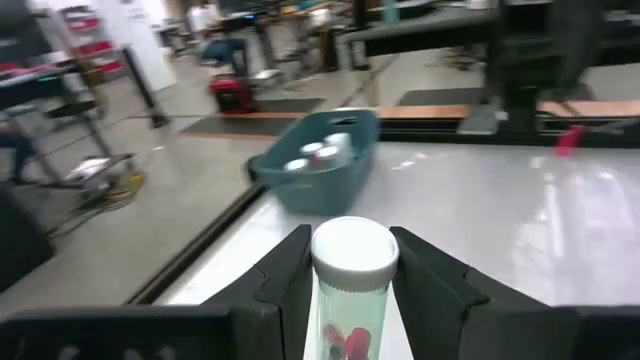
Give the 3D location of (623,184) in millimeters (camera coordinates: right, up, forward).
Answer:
(361, -2, 384)

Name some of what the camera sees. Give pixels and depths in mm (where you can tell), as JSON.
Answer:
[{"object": "clear medicine bottle", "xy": [349, 290]}, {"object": "white cap", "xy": [352, 249], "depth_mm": 94}]

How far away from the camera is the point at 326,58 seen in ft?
14.473

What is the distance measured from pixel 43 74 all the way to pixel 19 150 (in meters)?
0.728

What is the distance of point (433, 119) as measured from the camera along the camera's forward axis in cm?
61.3

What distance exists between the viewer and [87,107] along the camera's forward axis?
9.479ft

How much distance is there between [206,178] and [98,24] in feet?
11.486

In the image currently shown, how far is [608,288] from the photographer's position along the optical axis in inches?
11.17

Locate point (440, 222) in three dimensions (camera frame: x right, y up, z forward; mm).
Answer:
(145, -49, 397)

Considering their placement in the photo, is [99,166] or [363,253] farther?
[99,166]

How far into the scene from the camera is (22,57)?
2348 mm

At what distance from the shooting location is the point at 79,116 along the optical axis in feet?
9.441

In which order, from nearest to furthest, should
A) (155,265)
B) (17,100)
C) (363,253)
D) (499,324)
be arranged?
(499,324)
(363,253)
(155,265)
(17,100)

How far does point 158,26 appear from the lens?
4923mm

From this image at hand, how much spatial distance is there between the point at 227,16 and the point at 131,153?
6.269 feet

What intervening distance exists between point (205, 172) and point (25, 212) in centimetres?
116.9

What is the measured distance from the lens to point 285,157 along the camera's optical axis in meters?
0.528

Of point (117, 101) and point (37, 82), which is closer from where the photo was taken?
point (37, 82)
